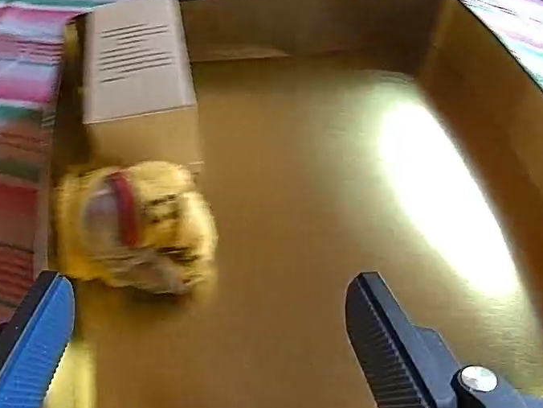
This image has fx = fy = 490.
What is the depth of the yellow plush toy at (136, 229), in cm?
21.5
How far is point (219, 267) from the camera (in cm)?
23.4
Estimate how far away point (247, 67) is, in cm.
33.5
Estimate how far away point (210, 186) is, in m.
0.268
